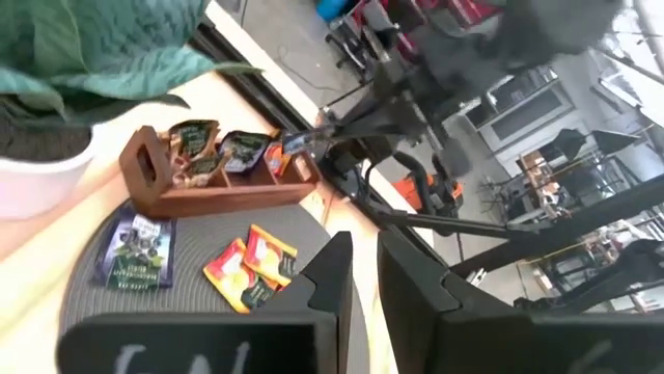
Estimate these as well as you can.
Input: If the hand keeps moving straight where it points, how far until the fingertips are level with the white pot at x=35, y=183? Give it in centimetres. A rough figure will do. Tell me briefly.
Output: Still 13cm.
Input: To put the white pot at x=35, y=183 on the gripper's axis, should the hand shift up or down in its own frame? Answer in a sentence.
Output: Move the gripper down.
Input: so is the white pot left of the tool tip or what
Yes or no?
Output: Yes.
